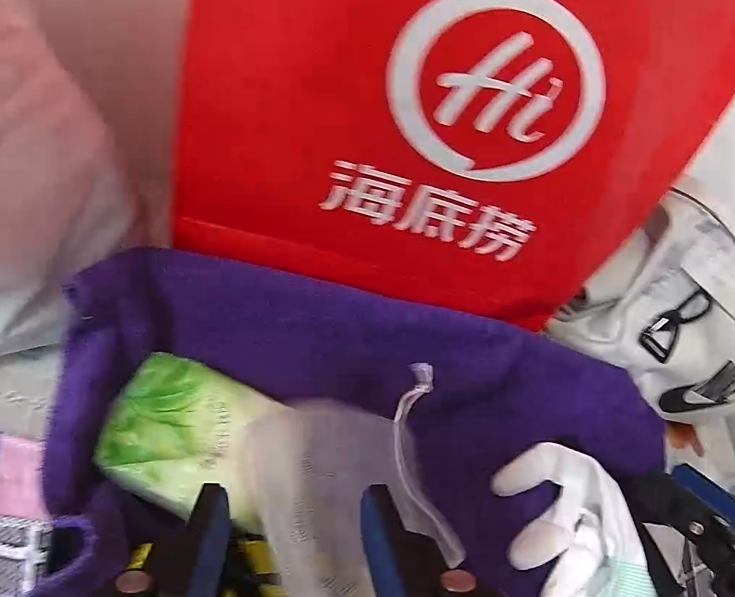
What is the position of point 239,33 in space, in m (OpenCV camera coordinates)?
(-0.038, -0.093, 0.130)

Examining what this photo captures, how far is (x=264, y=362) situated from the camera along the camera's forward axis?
0.200m

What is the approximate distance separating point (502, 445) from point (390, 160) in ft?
0.529

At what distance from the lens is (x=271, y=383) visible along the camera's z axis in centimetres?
19.7

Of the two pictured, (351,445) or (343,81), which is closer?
(343,81)

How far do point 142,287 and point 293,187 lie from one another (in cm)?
7.6

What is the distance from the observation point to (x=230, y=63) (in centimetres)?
13.8

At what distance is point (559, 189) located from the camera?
0.608 ft

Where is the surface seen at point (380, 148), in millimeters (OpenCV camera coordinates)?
(6, -59, 169)

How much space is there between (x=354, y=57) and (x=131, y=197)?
0.125 m

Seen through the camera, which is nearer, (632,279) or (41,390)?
(41,390)

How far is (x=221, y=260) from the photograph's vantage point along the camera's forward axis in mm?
200

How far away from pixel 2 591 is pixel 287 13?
0.774 ft

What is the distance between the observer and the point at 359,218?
0.643 feet

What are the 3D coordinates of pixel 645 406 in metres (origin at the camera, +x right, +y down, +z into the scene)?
(0.203, 0.065, 0.270)

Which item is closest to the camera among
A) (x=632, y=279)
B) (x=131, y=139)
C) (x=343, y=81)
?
(x=343, y=81)

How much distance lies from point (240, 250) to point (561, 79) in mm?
161

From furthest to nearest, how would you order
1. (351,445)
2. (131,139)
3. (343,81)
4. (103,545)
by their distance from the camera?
(131,139) > (351,445) > (343,81) > (103,545)

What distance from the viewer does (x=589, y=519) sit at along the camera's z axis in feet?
0.628

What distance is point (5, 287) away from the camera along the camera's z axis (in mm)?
132

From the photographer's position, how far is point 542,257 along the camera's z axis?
0.218 m

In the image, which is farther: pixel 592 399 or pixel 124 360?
pixel 592 399

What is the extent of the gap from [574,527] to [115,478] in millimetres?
216
